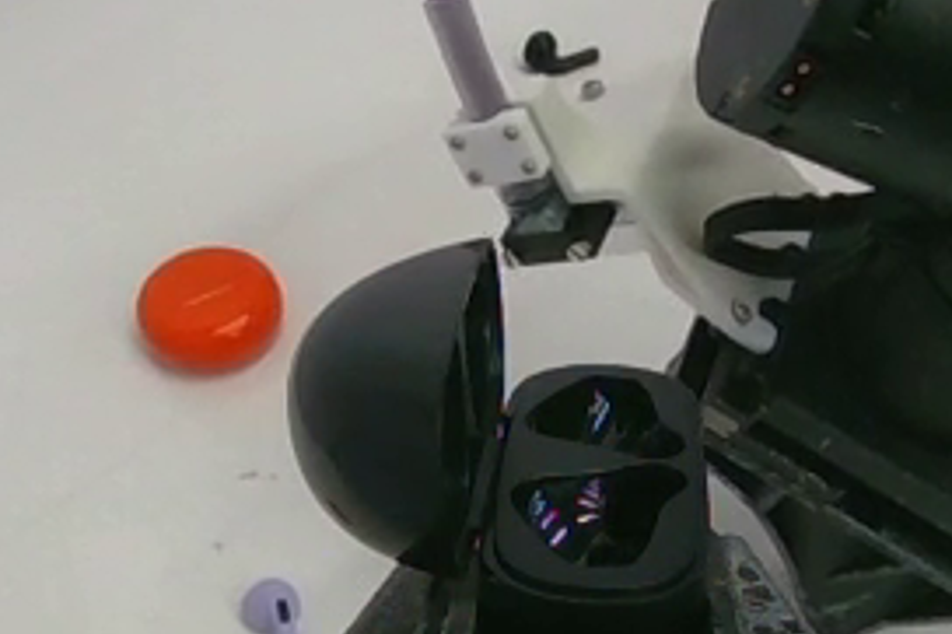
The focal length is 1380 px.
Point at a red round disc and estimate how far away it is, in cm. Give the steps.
Location: (211, 306)
Edge pixels: (137, 325), (284, 296)
Size in pixels = sqrt((284 - 137)^2 + (325 - 296)^2) = 150 px
Actual size: about 5.0 cm
Depth = focal length * actual size / size in pixels = 1380 * 5.0 / 150 = 46.0 cm
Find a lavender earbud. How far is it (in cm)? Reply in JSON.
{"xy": [274, 614], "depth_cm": 40.6}
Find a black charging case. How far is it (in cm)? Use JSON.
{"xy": [593, 548], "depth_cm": 12.6}
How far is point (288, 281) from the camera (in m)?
0.498
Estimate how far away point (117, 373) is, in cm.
47.0
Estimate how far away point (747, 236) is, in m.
0.307
